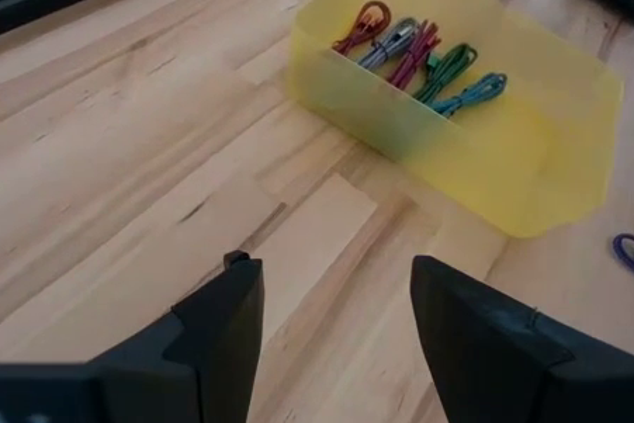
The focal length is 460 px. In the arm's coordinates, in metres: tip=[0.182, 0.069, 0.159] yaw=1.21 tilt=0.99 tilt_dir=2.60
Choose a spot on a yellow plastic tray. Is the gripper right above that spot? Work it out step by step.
Yellow plastic tray: at (547, 125)
Going straight down, the gripper lands at: (238, 415)
Gap right in the picture ≈ 0.274 m
Gap up in the picture ≈ 0.267 m
Picture right, in the arm's axes = (cos(yaw), sin(yaw)) = (cos(1.21), sin(1.21)) = (0.353, 0.936)
Picture up, in the arm's axes = (-sin(yaw), cos(yaw)) = (-0.936, 0.353)
Move = gap right · picture right + gap up · picture up = 0.274 · (0.353, 0.936) + 0.267 · (-0.936, 0.353) = (-0.153, 0.351) m
New position = tip + move = (0.182, 0.069) + (-0.153, 0.351) = (0.029, 0.420) m
Distance to move = √((-0.153)² + 0.351²) = 0.383 m
Lined up (within 0.02 m)? 0.383 ≥ 0.02, so no
